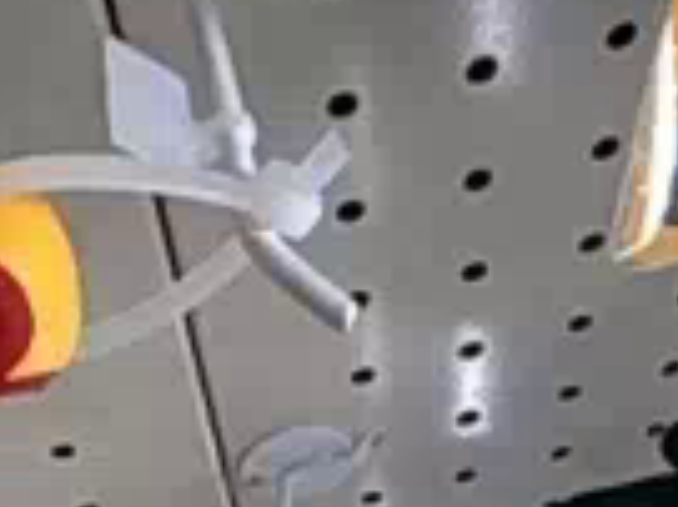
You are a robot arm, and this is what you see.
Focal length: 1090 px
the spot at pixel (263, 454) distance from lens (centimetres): 30.5
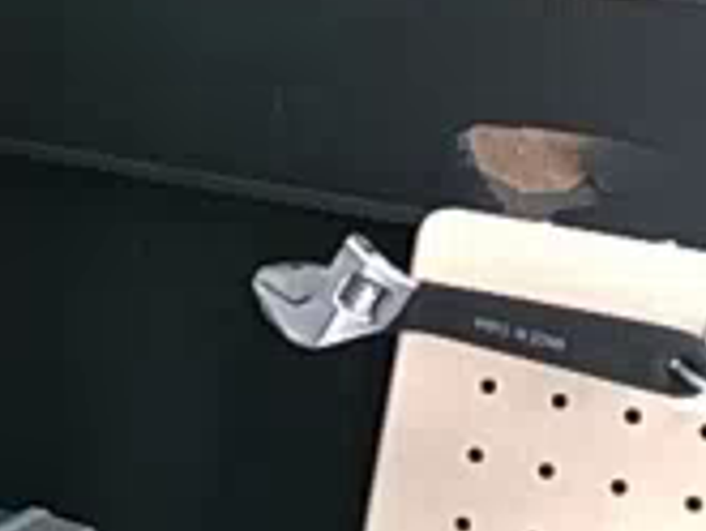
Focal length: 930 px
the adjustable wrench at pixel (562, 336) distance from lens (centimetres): 29.6
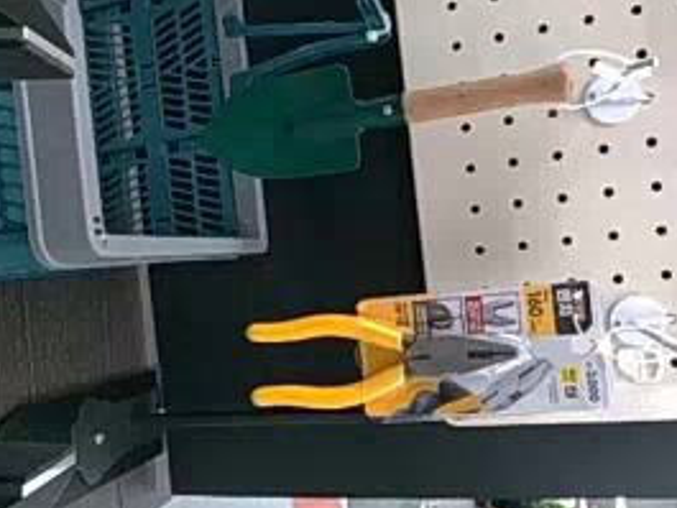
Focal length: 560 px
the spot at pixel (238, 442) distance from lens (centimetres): 49.7
